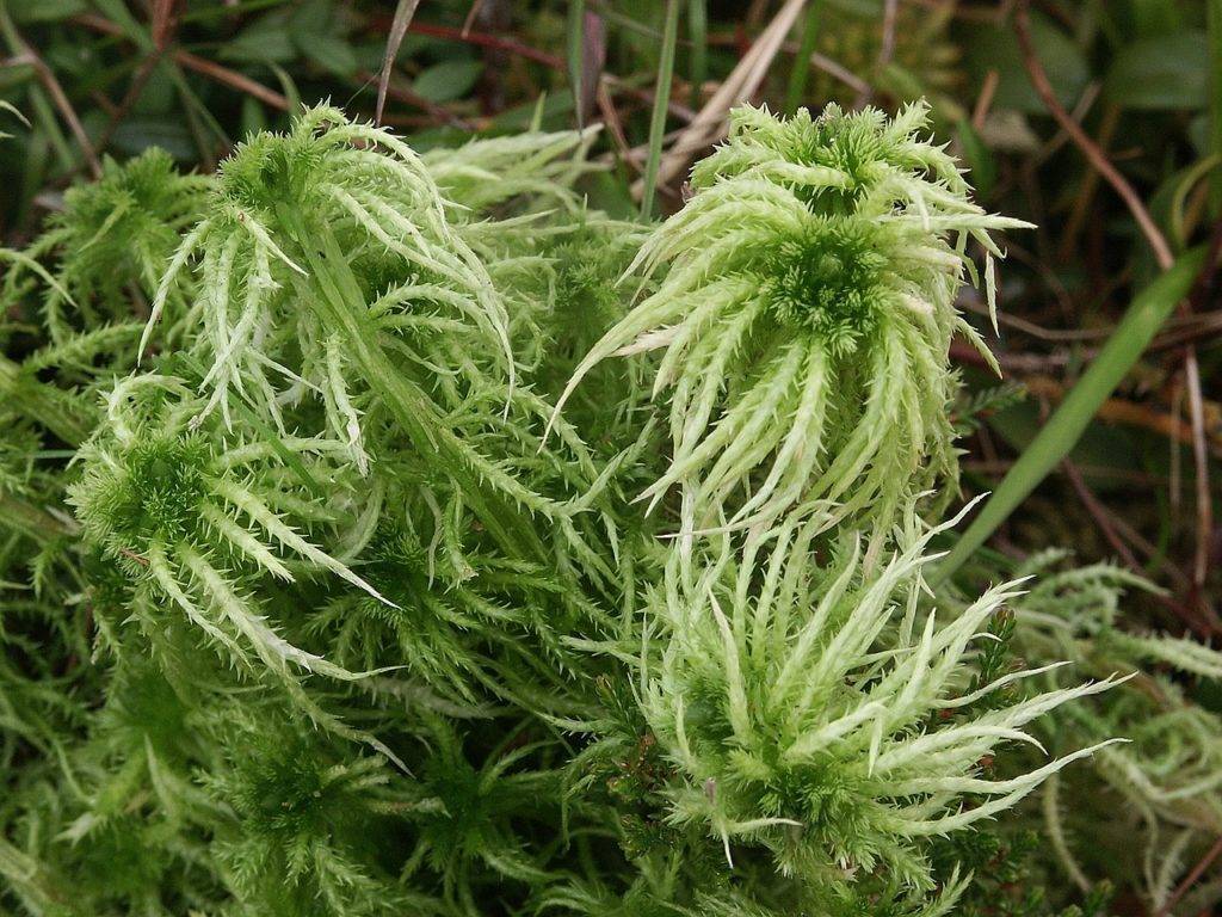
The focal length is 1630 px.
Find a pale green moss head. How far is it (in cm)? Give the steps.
Pixel: (808, 319)
Edges: (757, 521), (866, 110)
Span in pixels = sqrt((866 - 757)^2 + (521 - 110)^2) = 425 px
Actual span ≈ 2.4 cm
Depth = focal length * actual span / span in pixels = 1630 * 2.4 / 425 = 9.2 cm
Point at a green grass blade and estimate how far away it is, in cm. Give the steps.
Pixel: (1078, 405)
Edges: (936, 580), (1201, 251)
Span in pixels = sqrt((1201 - 936)^2 + (580 - 251)^2) = 422 px
Actual span ≈ 3.1 cm
Depth = focal length * actual span / span in pixels = 1630 * 3.1 / 422 = 12.0 cm
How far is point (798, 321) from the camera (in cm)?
9.3
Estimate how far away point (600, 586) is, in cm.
10.1
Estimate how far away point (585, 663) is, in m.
0.102
